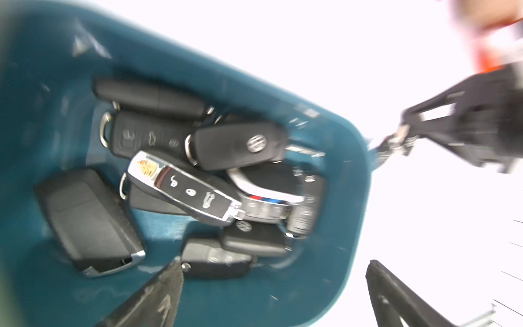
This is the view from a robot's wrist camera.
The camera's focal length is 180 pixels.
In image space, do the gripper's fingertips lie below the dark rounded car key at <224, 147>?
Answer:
Yes.
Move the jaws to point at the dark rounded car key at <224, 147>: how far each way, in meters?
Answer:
0.034 m to the left; 0.038 m up.
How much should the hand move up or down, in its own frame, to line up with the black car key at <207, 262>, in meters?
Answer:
0.051 m down.
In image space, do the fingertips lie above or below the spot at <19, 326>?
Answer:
Above.
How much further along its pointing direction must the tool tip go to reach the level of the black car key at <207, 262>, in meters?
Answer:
0.041 m.
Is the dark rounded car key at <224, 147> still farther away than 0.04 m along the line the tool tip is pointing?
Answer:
Yes.
